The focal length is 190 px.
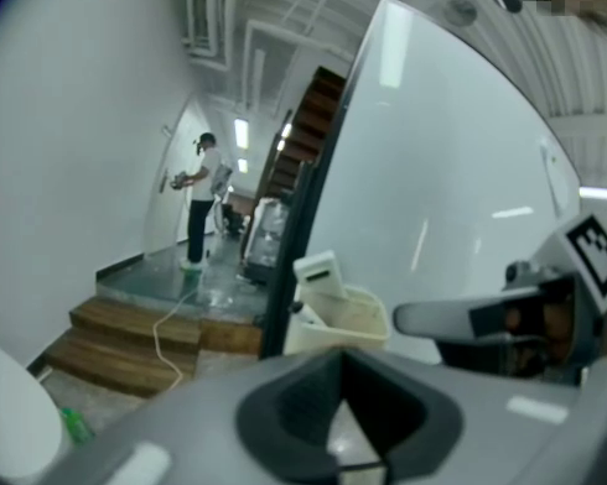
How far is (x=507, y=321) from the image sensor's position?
66mm

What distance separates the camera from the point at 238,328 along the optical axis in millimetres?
1324

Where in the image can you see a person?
(202, 192)

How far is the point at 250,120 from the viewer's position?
2897mm

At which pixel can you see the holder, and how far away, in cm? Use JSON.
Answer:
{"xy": [353, 324], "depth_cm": 23.8}

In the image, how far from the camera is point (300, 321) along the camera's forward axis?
0.620 feet

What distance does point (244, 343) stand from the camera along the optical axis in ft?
4.435

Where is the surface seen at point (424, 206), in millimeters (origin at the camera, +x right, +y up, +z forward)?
(209, 68, 282)

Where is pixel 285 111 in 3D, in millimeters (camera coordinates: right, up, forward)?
(-326, 1905, 2485)

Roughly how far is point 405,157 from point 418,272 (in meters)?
0.208

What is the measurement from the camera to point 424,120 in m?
0.274

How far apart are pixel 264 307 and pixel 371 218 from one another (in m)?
1.593

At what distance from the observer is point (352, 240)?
0.286 metres

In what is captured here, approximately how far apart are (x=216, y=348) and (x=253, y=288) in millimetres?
834

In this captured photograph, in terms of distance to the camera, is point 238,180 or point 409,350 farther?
point 238,180

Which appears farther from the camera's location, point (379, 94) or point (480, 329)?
point (379, 94)

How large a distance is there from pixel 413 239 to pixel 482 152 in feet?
0.923

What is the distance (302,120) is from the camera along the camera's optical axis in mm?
2152

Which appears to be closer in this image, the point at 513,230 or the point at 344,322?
the point at 344,322
